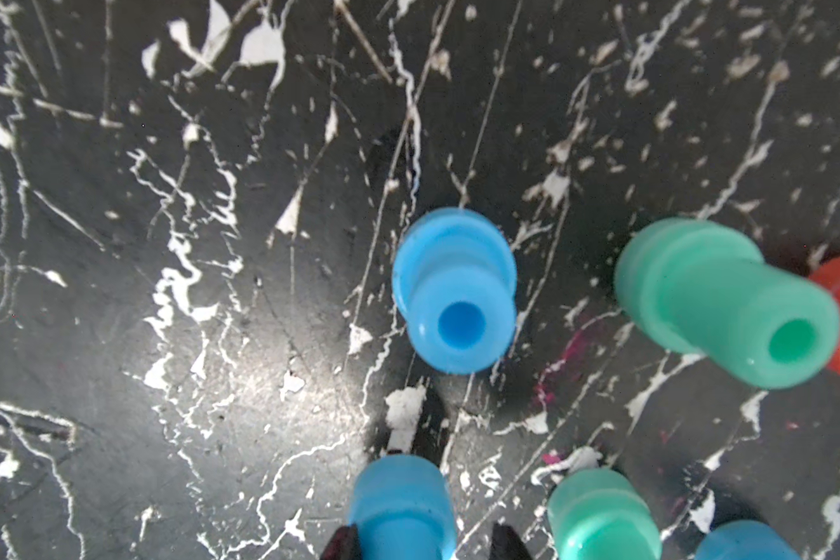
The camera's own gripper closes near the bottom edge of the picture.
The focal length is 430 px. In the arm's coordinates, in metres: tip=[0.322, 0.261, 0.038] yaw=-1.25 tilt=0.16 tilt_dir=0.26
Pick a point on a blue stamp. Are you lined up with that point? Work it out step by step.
Blue stamp: pixel (404, 553)
Going straight down, the gripper lands at: (431, 548)
Gap right in the image ≈ -0.005 m
Gap up in the image ≈ 0.005 m
Image right, in the arm's axes = (cos(yaw), sin(yaw)) = (cos(-1.25), sin(-1.25)) = (0.315, -0.949)
Image up, in the arm's axes = (-sin(yaw), cos(yaw)) = (0.949, 0.315)
Move = gap right · image right + gap up · image up = -0.005 · (0.315, -0.949) + 0.005 · (0.949, 0.315) = (0.003, 0.006) m
Goal = tip + move = (0.322, 0.261) + (0.003, 0.006) = (0.325, 0.267) m
Distance to move = √(0.003² + 0.006²) = 0.007 m
Lined up (within 0.02 m)? 0.007 < 0.02, so yes
